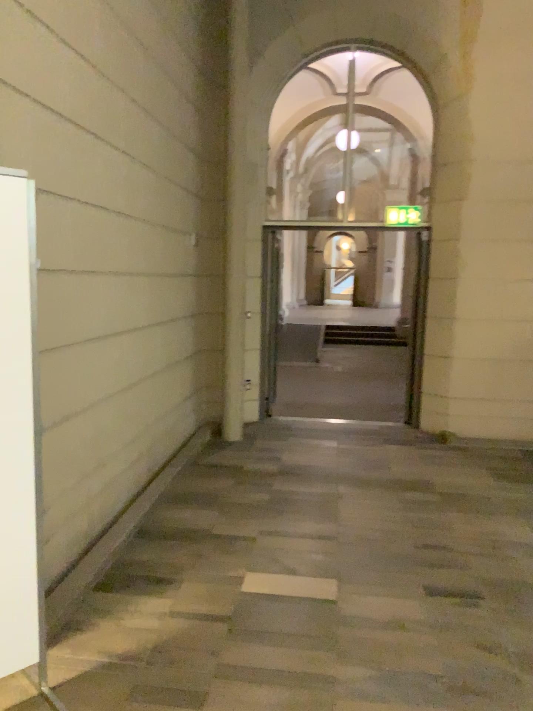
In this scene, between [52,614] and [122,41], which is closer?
[52,614]

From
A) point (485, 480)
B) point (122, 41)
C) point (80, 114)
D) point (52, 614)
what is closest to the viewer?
point (52, 614)

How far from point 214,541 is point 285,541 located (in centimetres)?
44

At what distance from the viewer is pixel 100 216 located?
3.39 m

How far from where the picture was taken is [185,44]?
491 cm

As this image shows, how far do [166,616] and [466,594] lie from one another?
152 cm

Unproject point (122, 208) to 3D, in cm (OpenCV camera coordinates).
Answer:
(-91, -88, 372)

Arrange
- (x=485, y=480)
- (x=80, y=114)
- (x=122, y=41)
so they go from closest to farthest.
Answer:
1. (x=80, y=114)
2. (x=122, y=41)
3. (x=485, y=480)

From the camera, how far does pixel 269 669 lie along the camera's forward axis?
241cm

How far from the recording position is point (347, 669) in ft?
7.93

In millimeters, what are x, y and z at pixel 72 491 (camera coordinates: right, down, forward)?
(-1047, 779, 3184)

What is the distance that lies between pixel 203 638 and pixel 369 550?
125 cm

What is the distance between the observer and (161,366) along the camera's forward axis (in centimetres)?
474

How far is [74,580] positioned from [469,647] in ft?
6.17

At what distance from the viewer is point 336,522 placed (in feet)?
12.7

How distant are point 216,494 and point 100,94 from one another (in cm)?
275

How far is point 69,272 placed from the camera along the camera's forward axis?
302 centimetres

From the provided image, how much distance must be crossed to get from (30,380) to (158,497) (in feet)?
7.46

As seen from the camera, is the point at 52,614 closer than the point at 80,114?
Yes

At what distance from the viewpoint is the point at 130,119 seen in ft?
12.4

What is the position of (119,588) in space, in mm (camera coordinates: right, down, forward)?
(-739, 1220, 2975)

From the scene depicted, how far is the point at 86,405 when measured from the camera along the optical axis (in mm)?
3326
